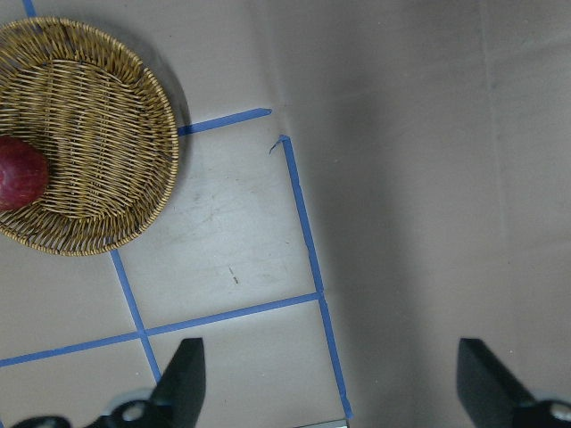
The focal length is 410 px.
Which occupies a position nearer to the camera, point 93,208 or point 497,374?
point 497,374

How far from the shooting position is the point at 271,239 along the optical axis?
0.502 metres

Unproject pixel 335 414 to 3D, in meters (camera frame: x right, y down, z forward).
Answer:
(0.065, 0.269, 0.560)

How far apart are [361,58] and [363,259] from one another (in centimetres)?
23.4

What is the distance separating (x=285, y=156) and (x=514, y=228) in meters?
0.292

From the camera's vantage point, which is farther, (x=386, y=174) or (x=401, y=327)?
(x=401, y=327)

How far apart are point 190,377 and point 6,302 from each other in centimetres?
50.5

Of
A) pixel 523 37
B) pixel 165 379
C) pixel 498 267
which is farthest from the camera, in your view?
pixel 498 267

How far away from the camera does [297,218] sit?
1.627 feet

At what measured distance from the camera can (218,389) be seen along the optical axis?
0.549 m

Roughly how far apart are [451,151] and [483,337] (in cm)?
24.8

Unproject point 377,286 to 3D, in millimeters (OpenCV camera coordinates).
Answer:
(112, 89, 518)

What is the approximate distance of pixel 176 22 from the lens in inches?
17.47

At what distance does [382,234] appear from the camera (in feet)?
1.647

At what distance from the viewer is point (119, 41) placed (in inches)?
17.58

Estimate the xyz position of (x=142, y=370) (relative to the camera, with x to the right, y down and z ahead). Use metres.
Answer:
(-0.190, 0.203, 0.541)

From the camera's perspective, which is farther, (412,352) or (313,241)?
(412,352)

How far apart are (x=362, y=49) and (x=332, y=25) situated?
0.042 metres

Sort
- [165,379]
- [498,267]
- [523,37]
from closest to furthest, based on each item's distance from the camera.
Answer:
[165,379], [523,37], [498,267]

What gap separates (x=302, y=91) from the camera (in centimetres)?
46.2

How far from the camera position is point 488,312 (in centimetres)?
52.8

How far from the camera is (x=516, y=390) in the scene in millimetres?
112

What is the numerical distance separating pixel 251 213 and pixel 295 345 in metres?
0.184
